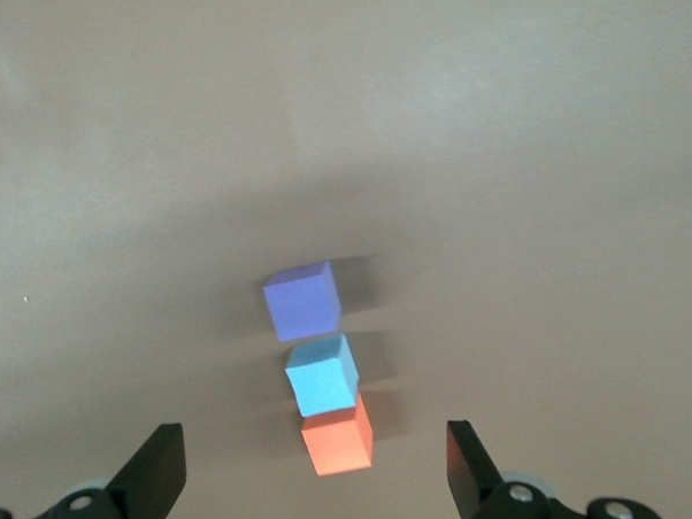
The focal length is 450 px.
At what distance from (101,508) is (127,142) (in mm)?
452

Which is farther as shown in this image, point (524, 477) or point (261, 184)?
point (524, 477)

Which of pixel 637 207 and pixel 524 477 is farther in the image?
pixel 524 477

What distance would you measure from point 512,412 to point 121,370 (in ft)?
1.570

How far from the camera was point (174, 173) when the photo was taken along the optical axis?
478mm

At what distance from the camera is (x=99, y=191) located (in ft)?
1.609

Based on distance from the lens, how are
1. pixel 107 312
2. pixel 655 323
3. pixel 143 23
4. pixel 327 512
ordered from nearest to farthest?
1. pixel 143 23
2. pixel 655 323
3. pixel 107 312
4. pixel 327 512

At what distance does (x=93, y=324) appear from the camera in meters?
0.535

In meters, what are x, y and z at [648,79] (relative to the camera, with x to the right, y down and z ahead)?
(0.282, -0.168, 0.414)

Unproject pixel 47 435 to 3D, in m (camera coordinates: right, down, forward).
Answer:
(-0.400, 0.237, 0.587)

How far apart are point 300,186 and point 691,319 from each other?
44.0 cm

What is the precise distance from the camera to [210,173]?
475mm

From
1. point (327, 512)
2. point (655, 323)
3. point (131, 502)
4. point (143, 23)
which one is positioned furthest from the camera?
point (327, 512)

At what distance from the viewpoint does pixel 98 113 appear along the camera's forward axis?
46.8 centimetres

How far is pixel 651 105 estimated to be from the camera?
0.419 meters

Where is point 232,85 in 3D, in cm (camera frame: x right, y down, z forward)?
(-11.4, -17.5, 44.8)

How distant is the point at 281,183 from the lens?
47.1cm

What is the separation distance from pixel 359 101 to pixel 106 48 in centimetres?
26.2

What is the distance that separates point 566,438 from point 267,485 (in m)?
0.379

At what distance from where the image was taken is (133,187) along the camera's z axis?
1.595 feet

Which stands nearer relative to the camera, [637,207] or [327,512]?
[637,207]

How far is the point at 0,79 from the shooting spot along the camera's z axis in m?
0.468

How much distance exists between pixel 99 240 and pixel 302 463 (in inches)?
14.47
